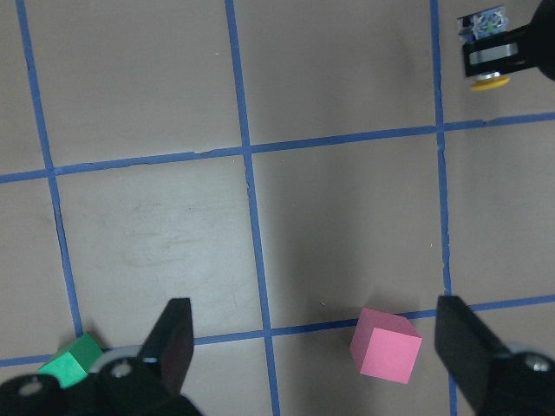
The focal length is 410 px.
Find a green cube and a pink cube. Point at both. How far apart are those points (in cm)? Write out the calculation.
Green cube: pixel (70, 364), depth: about 47.3 cm
Pink cube: pixel (386, 342), depth: about 47.3 cm
Difference across the image: about 37.0 cm
Depth difference = 47.3 - 47.3 = 0.0 cm
Straight-line distance = sqrt(difference across the image^2 + depth difference^2) = sqrt(37.0^2 + 0.0^2) = 37.0 cm
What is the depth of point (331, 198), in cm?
50.7
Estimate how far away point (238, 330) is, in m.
0.527
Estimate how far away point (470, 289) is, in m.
0.530
